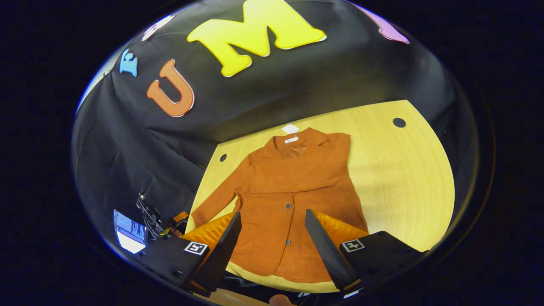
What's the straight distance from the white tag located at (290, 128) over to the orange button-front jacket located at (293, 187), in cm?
~32.3 centimetres
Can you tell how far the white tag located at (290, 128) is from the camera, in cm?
~60.0 centimetres
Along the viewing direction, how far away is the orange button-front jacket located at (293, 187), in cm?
~39.3 centimetres
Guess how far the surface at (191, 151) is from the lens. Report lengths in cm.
~82.6 centimetres
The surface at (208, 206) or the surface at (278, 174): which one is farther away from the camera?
The surface at (208, 206)
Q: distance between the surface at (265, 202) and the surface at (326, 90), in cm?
~49.0 centimetres
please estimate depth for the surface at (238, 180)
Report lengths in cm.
~54.1 centimetres
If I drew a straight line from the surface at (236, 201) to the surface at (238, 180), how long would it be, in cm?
~10.4 centimetres
